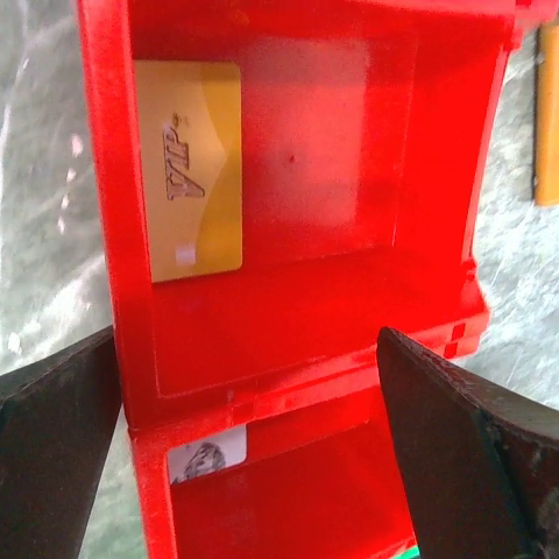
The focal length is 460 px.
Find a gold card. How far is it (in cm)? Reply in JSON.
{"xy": [188, 99], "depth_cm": 15.5}
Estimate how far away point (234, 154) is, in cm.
17.0
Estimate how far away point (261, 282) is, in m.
0.190
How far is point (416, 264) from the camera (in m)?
0.217
